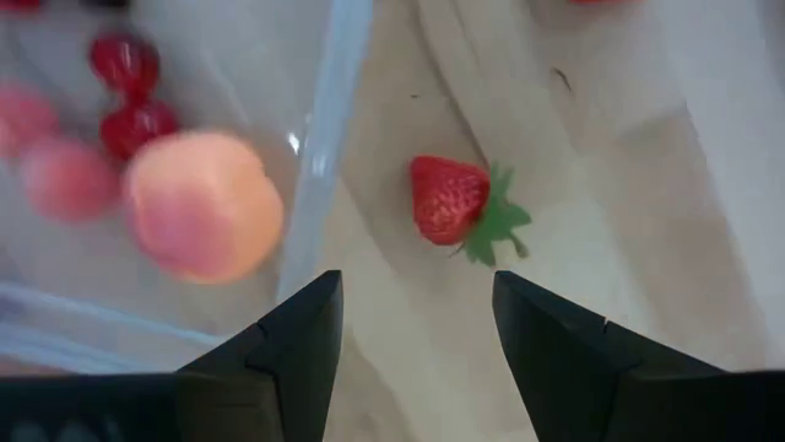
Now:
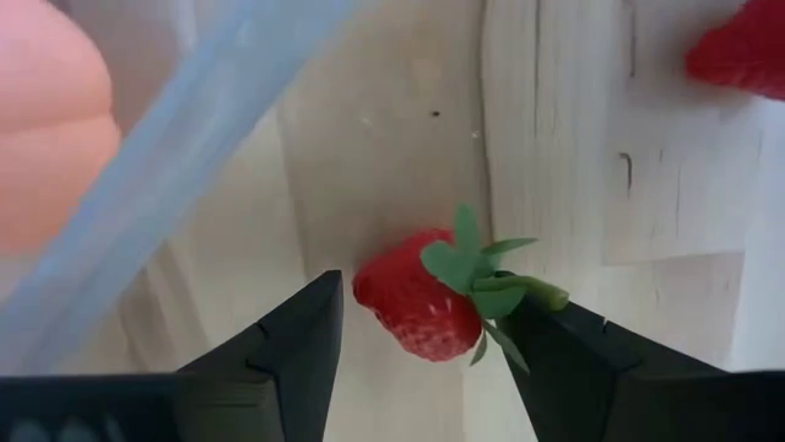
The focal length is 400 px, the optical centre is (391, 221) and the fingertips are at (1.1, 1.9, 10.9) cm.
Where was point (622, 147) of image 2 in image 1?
[553, 63]
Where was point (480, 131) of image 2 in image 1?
[448, 96]
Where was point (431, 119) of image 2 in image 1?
[413, 100]
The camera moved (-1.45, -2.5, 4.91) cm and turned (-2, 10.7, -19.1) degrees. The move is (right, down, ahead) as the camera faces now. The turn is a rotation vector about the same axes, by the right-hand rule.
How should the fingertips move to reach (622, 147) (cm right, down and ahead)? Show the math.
In image 1: (553, 63)
Lens distortion: small
With the camera's turn undone = (553, 63) rotated by (2, -10.7, 19.1) degrees = (516, 105)
Disparity in x = 516 - 622 = -106 px
Pixels from centre = 516 - 391 = 125 px
Depth = (focal length × move right - pixels from centre × move ahead) / disparity = (400 × (-1.45) - 125 × 4.91) / (-106) = (-580 - 613.75) / (-106) = -1193.75 / (-106) = 11.3 cm
Right of the camera = (x - centre x) × depth / focal length = (622 - 391) × 11.3 / 400 = 6.5 cm
Down from the camera = (y - centre y) × depth / focal length = (147 - 221) × 11.3 / 400 = -2.1 cm
Offset = (right, down, depth) - fingertips = (6.5, -2.1, 11.3) - (1.1, 1.9, 10.9) = (5.4, -4.0, 0.4) cm
Would the fingertips close on that exact spot? no
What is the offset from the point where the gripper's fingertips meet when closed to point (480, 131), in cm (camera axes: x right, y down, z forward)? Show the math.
In image 1: (448, 96)
Lens distortion: small
With the camera's turn undone = (448, 96) rotated by (2, -10.7, 19.1) degrees = (414, 96)
Disparity in x = 414 - 480 = -66 px
Pixels from centre = 414 - 391 = 23 px
Depth = (focal length × move right - pixels from centre × move ahead) / disparity = (400 × (-1.45) - 23 × 4.91) / (-66) = (-580 - 112.93) / (-66) = -692.93 / (-66) = 10.5 cm
Right of the camera = (x - centre x) × depth / focal length = (480 - 391) × 10.5 / 400 = 2.3 cm
Down from the camera = (y - centre y) × depth / focal length = (131 - 221) × 10.5 / 400 = -2.4 cm
Offset = (right, down, depth) - fingertips = (2.3, -2.4, 10.5) - (1.1, 1.9, 10.9) = (1.2, -4.3, -0.4) cm
Would the fingertips close on that exact spot? no
